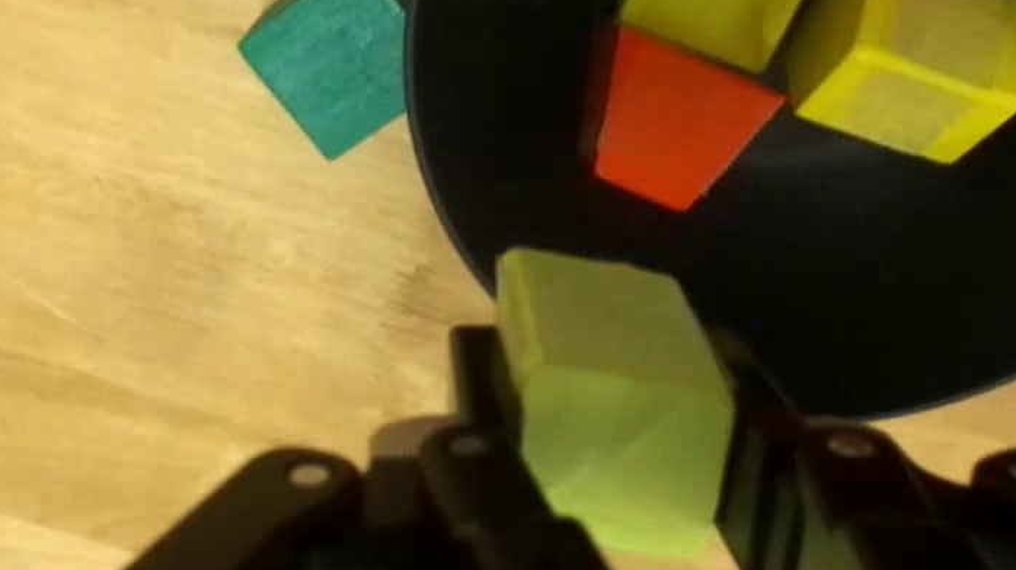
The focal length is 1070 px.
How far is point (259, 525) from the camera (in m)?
0.109
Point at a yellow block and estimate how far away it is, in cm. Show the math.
Position in the image: (617, 409)
Opposite edges: (517, 404), (735, 404)
Apparent span = 735 - 517 = 218 px
Physical span ≈ 2.9 cm
Depth = focal length * physical span / apparent span = 1070 * 2.9 / 218 = 14.2 cm
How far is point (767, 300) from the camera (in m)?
0.273
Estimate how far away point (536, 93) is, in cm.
25.9
